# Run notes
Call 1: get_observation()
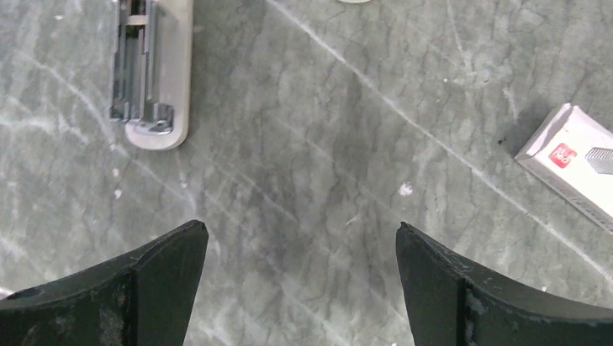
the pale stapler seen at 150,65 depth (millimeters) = 164
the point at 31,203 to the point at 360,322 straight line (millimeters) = 182
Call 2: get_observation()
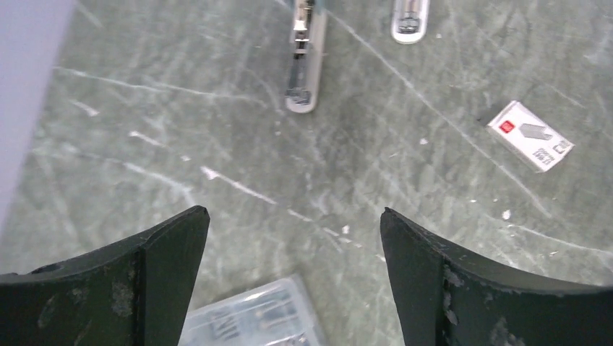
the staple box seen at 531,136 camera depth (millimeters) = 248
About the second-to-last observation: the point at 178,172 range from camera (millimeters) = 185
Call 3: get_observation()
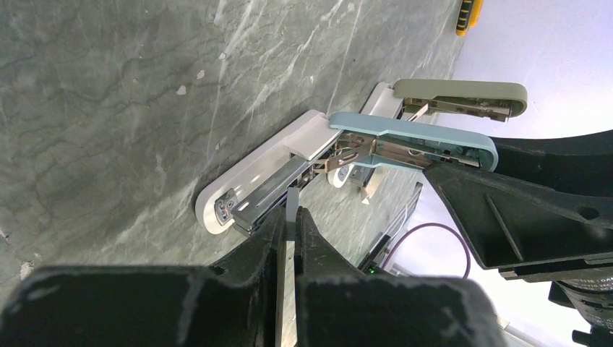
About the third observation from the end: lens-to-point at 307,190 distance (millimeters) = 178
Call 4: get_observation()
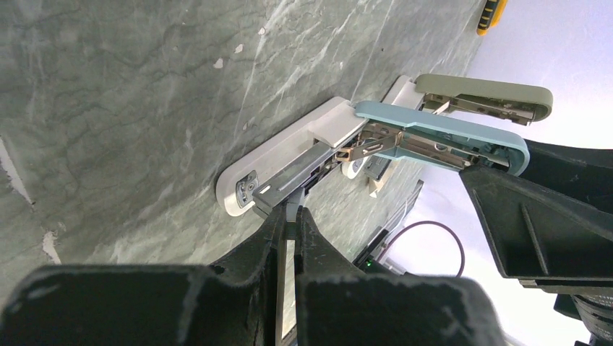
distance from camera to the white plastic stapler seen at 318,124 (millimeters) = 180
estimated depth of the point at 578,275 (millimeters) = 175
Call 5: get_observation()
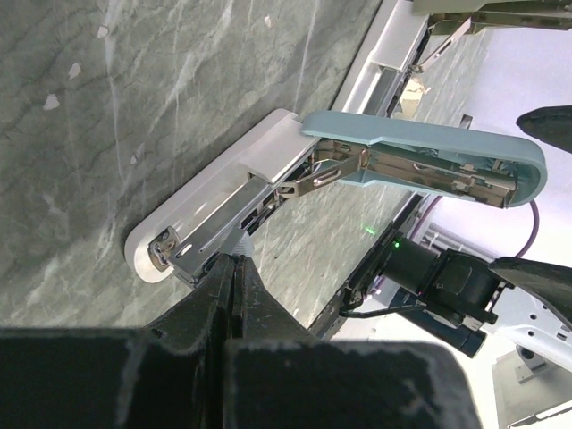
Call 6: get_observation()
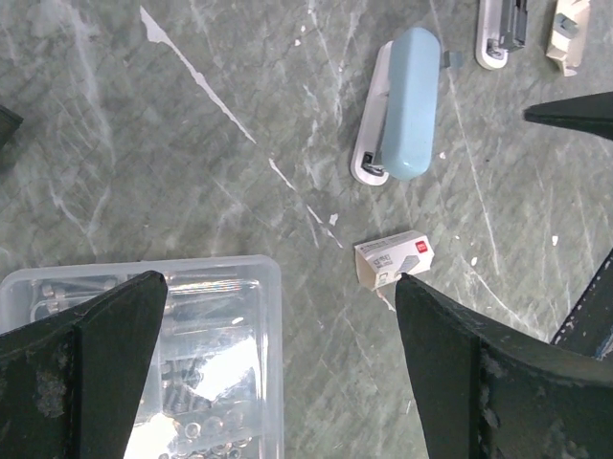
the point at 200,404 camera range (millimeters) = 219
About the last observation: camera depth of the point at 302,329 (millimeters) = 289
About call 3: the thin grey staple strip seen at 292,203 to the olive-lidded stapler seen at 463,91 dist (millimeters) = 191
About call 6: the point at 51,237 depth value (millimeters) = 219
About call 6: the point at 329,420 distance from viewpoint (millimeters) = 302
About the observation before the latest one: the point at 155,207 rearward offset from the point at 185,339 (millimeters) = 82
